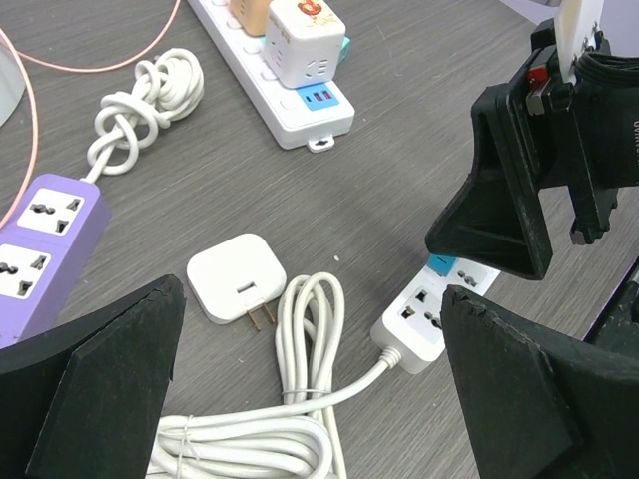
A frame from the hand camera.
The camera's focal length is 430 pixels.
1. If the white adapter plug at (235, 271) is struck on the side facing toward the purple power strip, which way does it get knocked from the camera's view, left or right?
right
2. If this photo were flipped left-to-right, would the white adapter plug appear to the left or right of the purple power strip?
left
